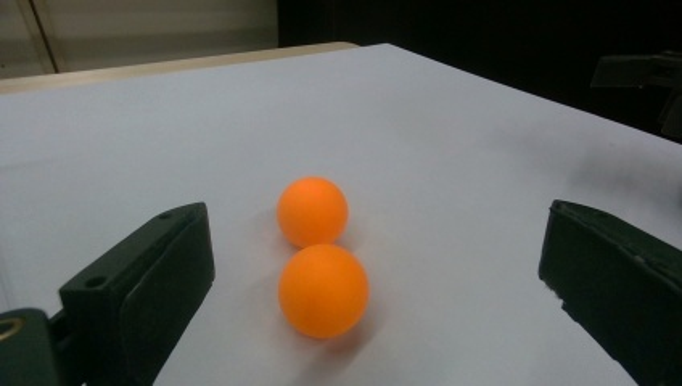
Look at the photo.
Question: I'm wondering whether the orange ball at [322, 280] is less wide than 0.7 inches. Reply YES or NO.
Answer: NO

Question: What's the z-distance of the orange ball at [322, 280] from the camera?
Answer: 5.6 inches

